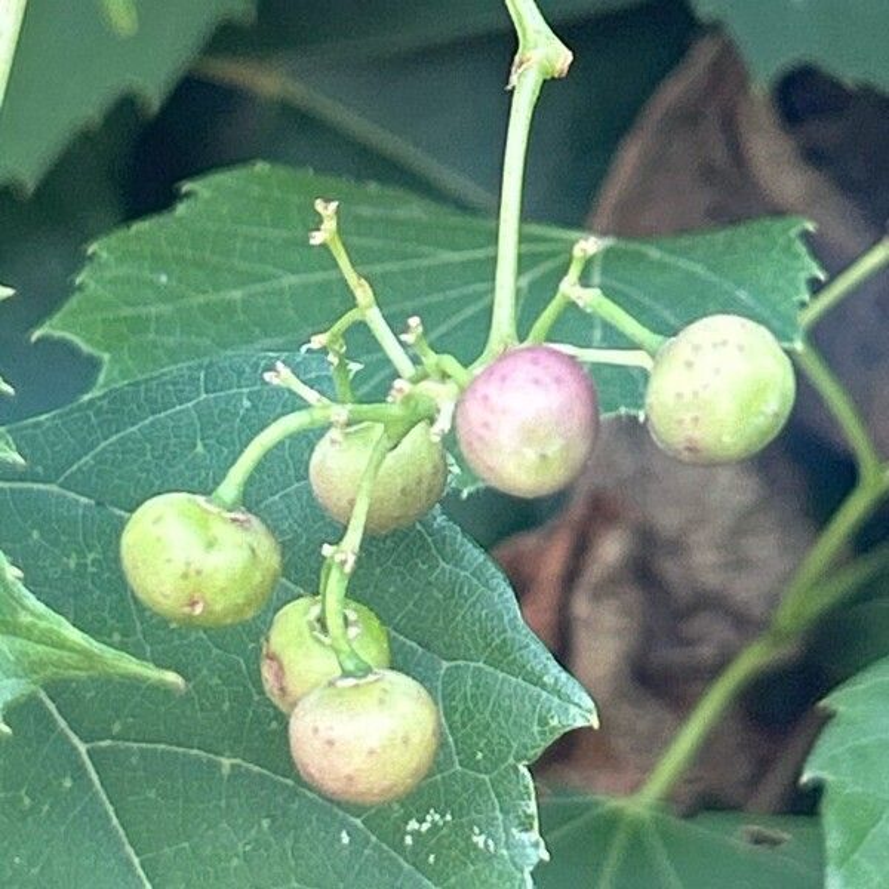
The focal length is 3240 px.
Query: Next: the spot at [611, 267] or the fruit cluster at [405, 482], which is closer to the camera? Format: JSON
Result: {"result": "fruit cluster at [405, 482]"}
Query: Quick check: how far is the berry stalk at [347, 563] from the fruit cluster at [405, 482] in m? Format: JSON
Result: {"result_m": 0.007}
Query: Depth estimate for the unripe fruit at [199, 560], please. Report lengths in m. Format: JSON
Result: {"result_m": 0.151}
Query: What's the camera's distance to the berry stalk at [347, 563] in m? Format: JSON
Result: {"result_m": 0.153}
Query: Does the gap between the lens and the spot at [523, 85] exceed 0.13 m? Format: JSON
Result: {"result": true}
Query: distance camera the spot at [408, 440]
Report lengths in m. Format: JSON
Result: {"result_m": 0.158}
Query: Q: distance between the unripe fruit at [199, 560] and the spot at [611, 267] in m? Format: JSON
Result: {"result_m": 0.089}
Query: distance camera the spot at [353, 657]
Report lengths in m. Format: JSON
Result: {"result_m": 0.153}
